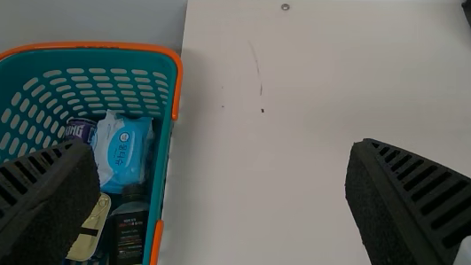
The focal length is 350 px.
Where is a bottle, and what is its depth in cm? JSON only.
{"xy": [129, 219], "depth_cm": 50.0}
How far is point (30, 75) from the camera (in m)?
0.522
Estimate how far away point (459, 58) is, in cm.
54.8
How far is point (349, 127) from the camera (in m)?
0.489
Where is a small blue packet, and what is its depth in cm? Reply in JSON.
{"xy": [121, 142], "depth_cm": 59.2}
